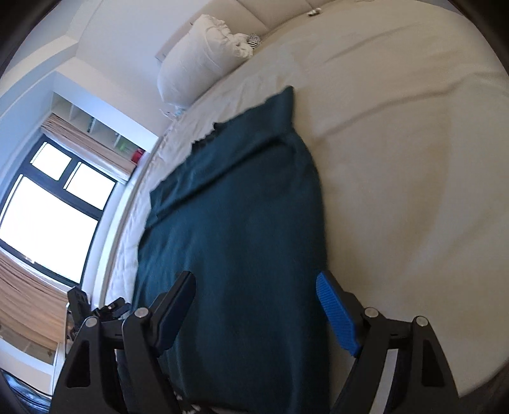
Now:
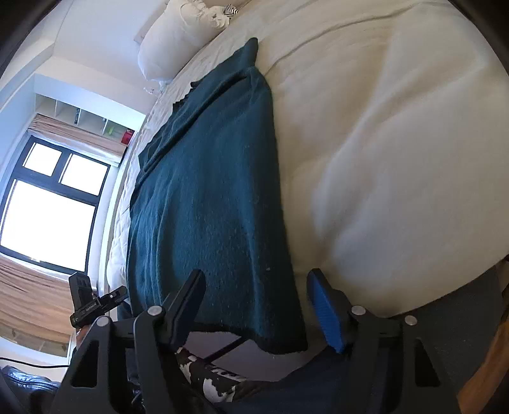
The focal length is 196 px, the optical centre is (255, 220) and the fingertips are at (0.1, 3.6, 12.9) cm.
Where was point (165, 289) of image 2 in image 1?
[188, 373]
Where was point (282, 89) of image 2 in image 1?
[335, 183]
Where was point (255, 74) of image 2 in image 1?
[301, 149]
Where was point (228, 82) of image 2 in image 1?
[263, 145]
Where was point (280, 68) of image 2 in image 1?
[330, 148]
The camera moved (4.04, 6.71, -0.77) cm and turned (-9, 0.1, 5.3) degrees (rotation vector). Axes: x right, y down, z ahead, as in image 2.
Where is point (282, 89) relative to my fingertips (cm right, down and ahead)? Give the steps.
In image 1: (335, 183)
Lens distortion: too large to triangulate
Depth: about 17.0 cm
Right of the camera: about 2.9 cm
Down from the camera: about -13.7 cm
Offset = (right, down, depth) - fingertips = (2.9, -13.7, 17.0) - (0.1, 3.6, 12.9) = (2.8, -17.3, 4.1) cm
Between the fingers? no
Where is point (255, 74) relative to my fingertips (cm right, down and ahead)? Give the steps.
In image 1: (301, 149)
Lens distortion: significant, but it mostly cancels in the depth
Without the rotation = (301, 149) rotated by (9, -0.1, -5.3) degrees = (295, 107)
Parallax in x = 295 - 255 = 40 px
Pixels from centre = 295 - 255 = 40 px
Depth = (focal length * move right - pixels from centre * move ahead) / parallax = (196 * 4.04 - 40 * (-0.77)) / 40 = (791.84 - (-30.8)) / 40 = 822.64 / 40 = 20.6 cm
Right of the camera: about 0.1 cm
Down from the camera: about -19.3 cm
Offset = (right, down, depth) - fingertips = (0.1, -19.3, 20.6) - (0.1, 3.6, 12.9) = (0.0, -22.9, 7.7) cm
Between the fingers? no
